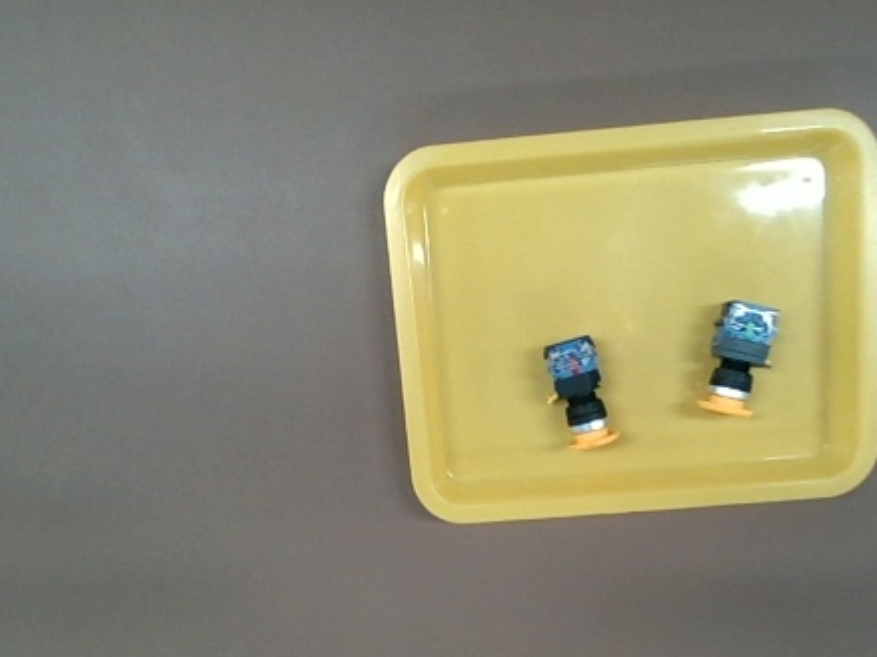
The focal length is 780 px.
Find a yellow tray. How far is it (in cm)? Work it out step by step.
Position in the image: (618, 238)
Opposite edges: (627, 128), (660, 508)
Apparent span = sqrt((660 - 627)^2 + (508 - 128)^2) = 381 px
Physical span: about 26.5 cm
Depth = focal length * physical span / apparent span = 780 * 26.5 / 381 = 54.3 cm
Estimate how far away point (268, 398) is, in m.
0.582
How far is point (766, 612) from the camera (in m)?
0.591
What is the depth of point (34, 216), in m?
0.567
